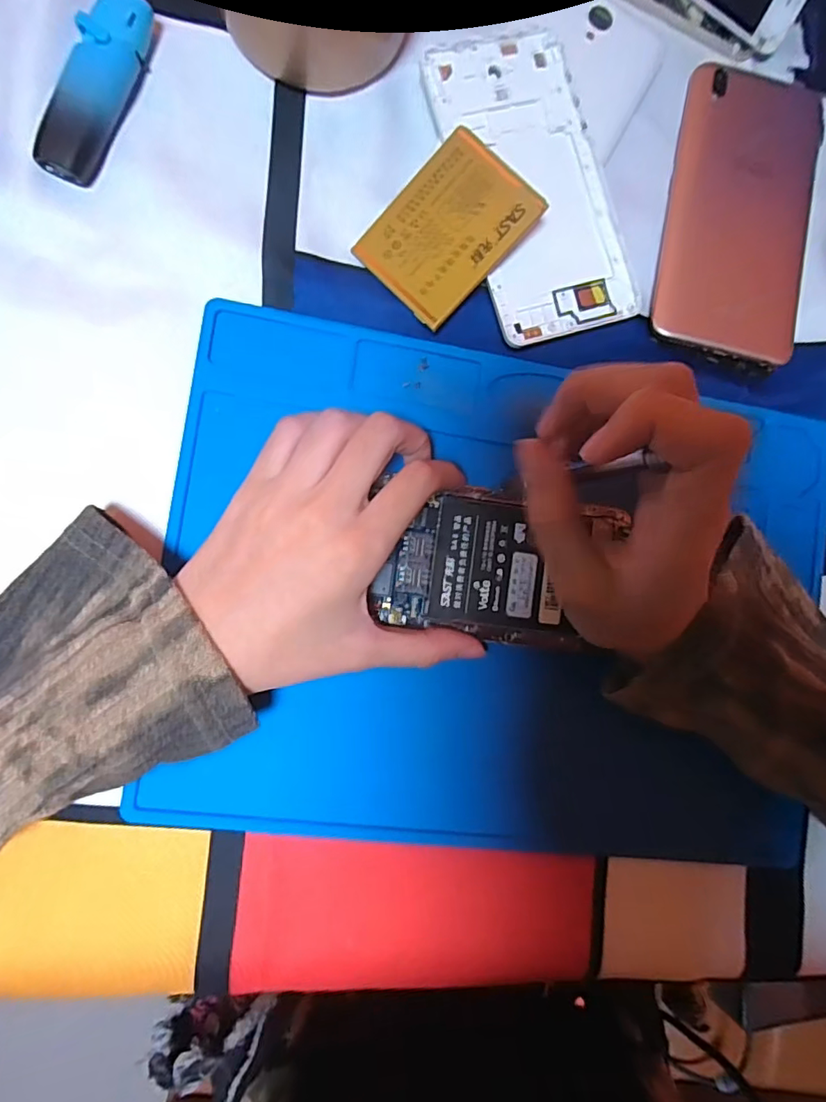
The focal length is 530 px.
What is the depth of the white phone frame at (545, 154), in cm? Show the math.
Endpoints: (485, 40), (574, 334)
Real size ≈ 14.8 cm
Size in pixels = √((574 − 485)² + (334 − 40)²) = 307 px
Depth = focal length × real size / size in pixels = 530 × 14.8 / 307 = 25.6 cm
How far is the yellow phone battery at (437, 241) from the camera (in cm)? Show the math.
Endpoints: (507, 164), (392, 294)
Real size ≈ 7.8 cm
Size in pixels = √((507 − 392)² + (294 − 164)²) = 174 px
Depth = focal length × real size / size in pixels = 530 × 7.8 / 174 = 23.8 cm
